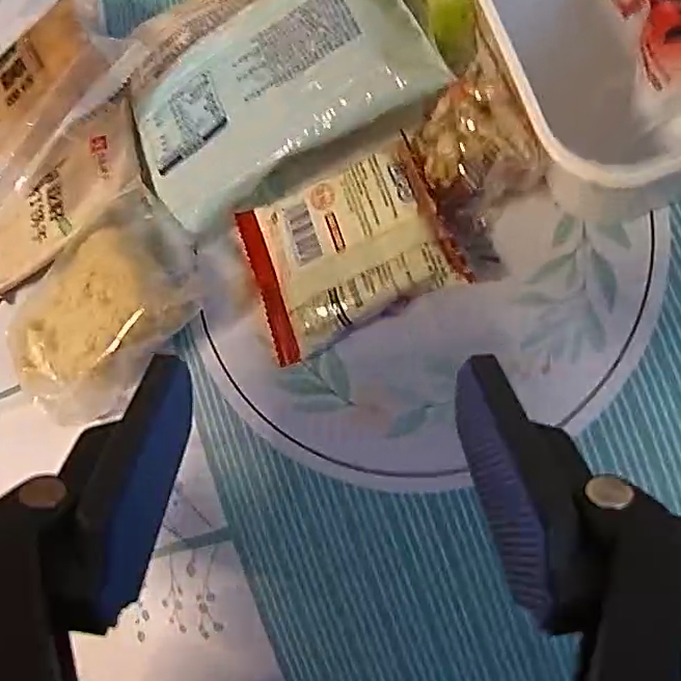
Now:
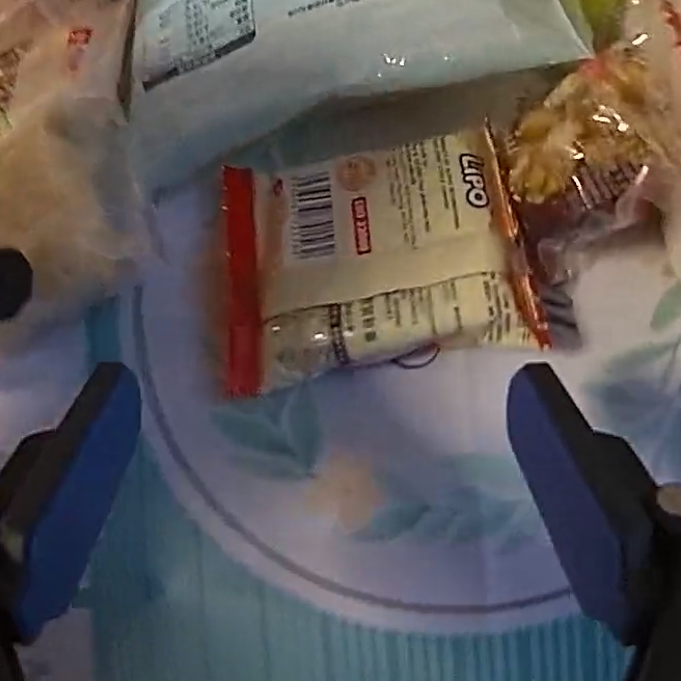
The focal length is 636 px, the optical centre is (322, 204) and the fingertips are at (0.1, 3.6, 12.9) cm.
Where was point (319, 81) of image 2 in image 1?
[279, 145]
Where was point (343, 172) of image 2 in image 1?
[314, 198]
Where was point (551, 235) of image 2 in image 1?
[463, 204]
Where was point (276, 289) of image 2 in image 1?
[292, 289]
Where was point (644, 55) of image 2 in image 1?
[484, 77]
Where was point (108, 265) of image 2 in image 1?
[177, 306]
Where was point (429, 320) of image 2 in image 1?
[392, 284]
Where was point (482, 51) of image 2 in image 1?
[379, 99]
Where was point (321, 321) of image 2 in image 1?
[326, 301]
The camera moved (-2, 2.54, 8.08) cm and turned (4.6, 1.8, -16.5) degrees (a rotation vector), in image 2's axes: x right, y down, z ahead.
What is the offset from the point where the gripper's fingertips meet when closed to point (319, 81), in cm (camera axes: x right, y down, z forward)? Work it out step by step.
Same point in image 1: (279, 145)
Lens distortion: small
With the camera's turn undone = (279, 145) rotated by (-4.6, -1.8, 16.5) degrees = (271, 183)
Parallax in y = 183 − 81 = 102 px
Pixels from centre = 183 − 204 = -21 px
Depth = (focal length × move down − pixels from centre × move ahead) / parallax = (636 × 2.54 − (-21) × 8.08) / 102 = (1615.44 − (-169.68)) / 102 = 1785.12 / 102 = 17.5 cm
Right of the camera = (x − centre x) × depth / focal length = (319 − 322) × 17.5 / 636 = -0.1 cm
Down from the camera = (y − centre y) × depth / focal length = (81 − 204) × 17.5 / 636 = -3.4 cm
Offset = (right, down, depth) − fingertips = (-0.1, -3.4, 17.5) − (0.1, 3.6, 12.9) = (-0.2, -7.0, 4.6) cm
Is that point where the fingertips would close? no
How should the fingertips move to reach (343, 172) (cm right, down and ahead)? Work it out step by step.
Same point in image 1: (314, 198)
Lens distortion: small
With the camera's turn undone = (314, 198) rotated by (-4.6, -1.8, 16.5) degrees = (289, 244)
Parallax in y = 244 − 172 = 72 px
Pixels from centre = 244 − 204 = 40 px
Depth = (focal length × move down − pixels from centre × move ahead) / parallax = (636 × 2.54 − 40 × 8.08) / 72 = (1615.44 − 323.2) / 72 = 1292.24 / 72 = 17.9 cm
Right of the camera = (x − centre x) × depth / focal length = (343 − 322) × 17.9 / 636 = 0.6 cm
Down from the camera = (y − centre y) × depth / focal length = (172 − 204) × 17.9 / 636 = -0.9 cm
Offset = (right, down, depth) − fingertips = (0.6, -0.9, 17.9) − (0.1, 3.6, 12.9) = (0.5, -4.5, 5.0) cm
Is that point where the fingertips would close? no
